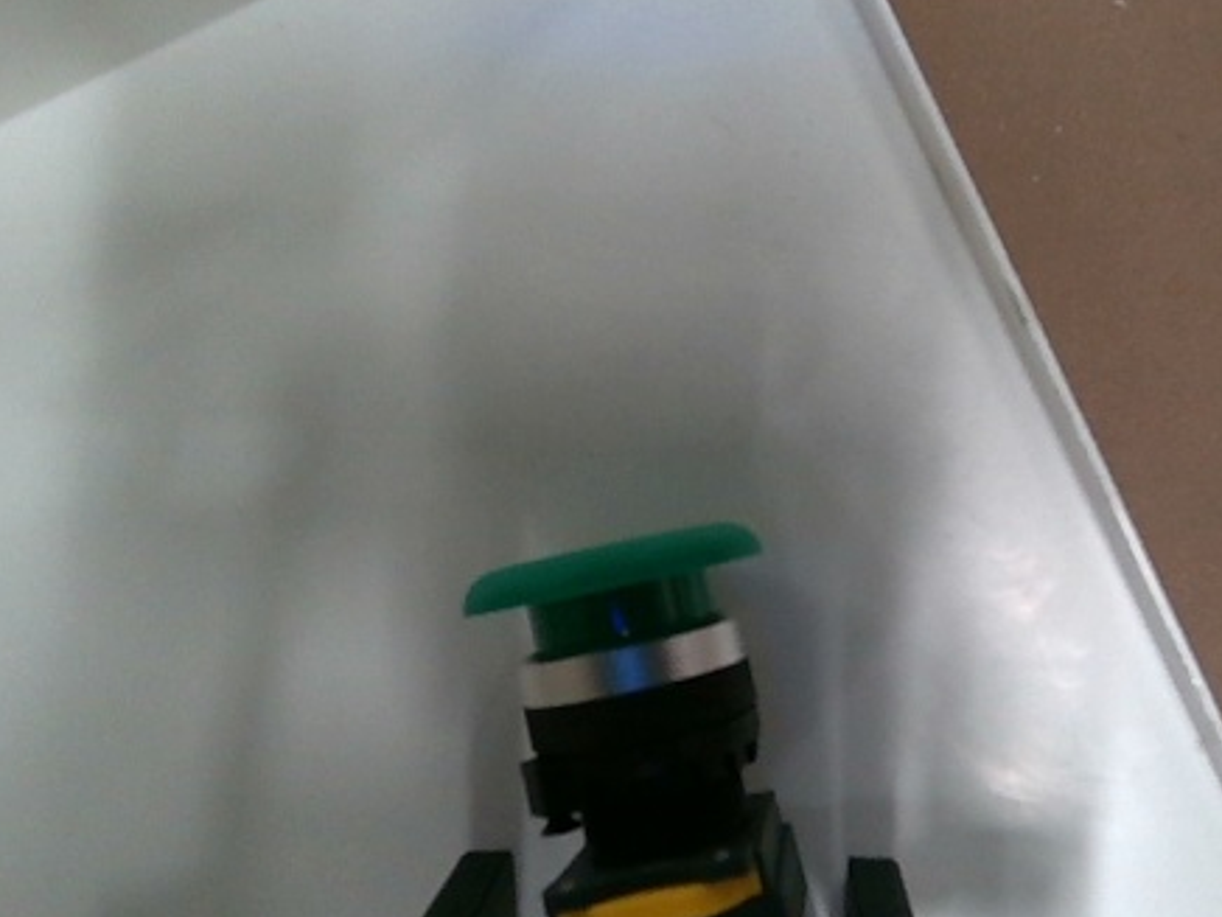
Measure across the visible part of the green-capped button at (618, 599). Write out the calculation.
Real size ≈ 1.2 cm
Endpoints: (607, 546), (627, 642)
Size in the image = √((627 - 607)² + (642 - 546)²) = 98 px
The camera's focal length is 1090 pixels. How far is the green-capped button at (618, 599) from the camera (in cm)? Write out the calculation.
Depth = focal length × real size / size in the image = 1090 × 1.2 / 98 = 13.3 cm
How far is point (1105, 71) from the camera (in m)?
0.229
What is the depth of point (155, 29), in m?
0.164
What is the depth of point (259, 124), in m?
0.167
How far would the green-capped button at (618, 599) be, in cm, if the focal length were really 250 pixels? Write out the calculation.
Depth = focal length × real size / size in the image = 250 × 1.2 / 98 = 3.1 cm
